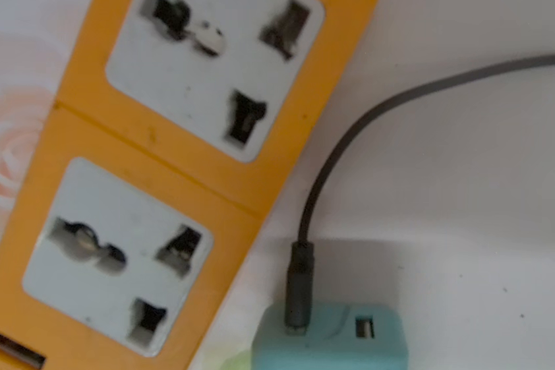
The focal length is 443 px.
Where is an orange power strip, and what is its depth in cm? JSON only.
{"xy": [157, 150], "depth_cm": 9.5}
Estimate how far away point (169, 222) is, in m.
0.099
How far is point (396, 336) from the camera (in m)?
0.118
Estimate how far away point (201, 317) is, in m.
0.106
